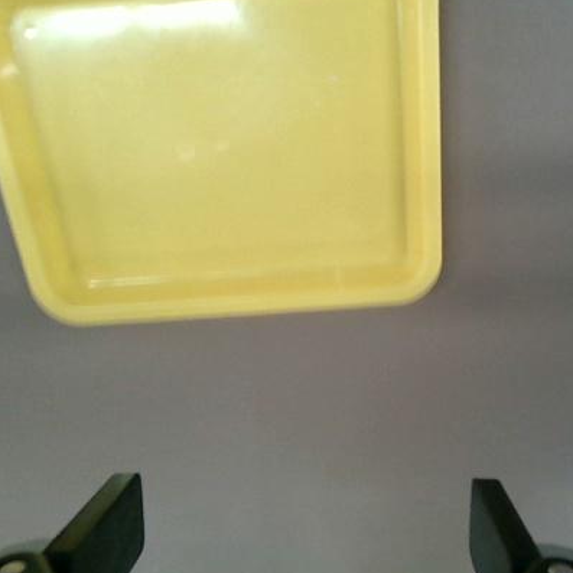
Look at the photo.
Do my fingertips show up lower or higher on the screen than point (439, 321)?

In the frame, the fingertips appear lower than point (439, 321).

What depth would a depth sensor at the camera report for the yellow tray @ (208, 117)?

The range from the camera to the yellow tray is 17.1 in.

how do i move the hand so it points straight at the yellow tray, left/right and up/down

The sideways and vertical offset from the gripper's axis to the yellow tray is 3.8 in to the left and 6.2 in up.

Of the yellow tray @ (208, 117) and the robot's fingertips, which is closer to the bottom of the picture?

The robot's fingertips are nearer the bottom of the picture than the yellow tray @ (208, 117).

